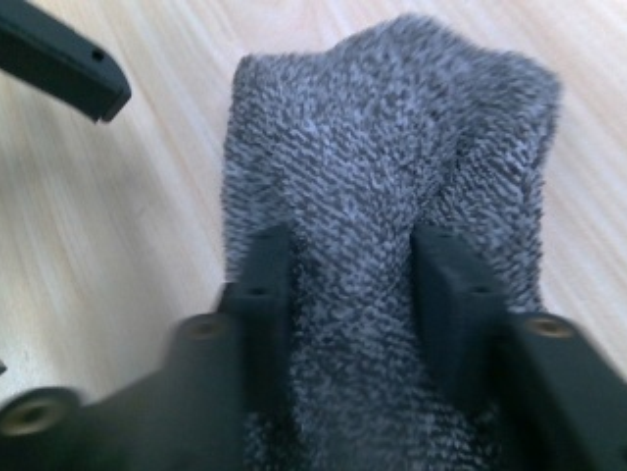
the grey knitted cloth located at (388, 148) depth from viewpoint	9 centimetres
depth order the point at (32, 260) vs the point at (412, 261) - farther	the point at (32, 260)
Euclidean distance the point at (285, 138) to the point at (96, 163)	9 centimetres
the point at (161, 173) or the point at (416, 352) nearer camera	the point at (416, 352)
farther from viewpoint the point at (106, 222) vs the point at (285, 138)	the point at (106, 222)
3D dist the point at (106, 222) to the grey knitted cloth located at (388, 148)	10 centimetres
distance from camera to the point at (96, 163)	15 centimetres
est. distance the point at (412, 261) to the point at (416, 352)	2 centimetres
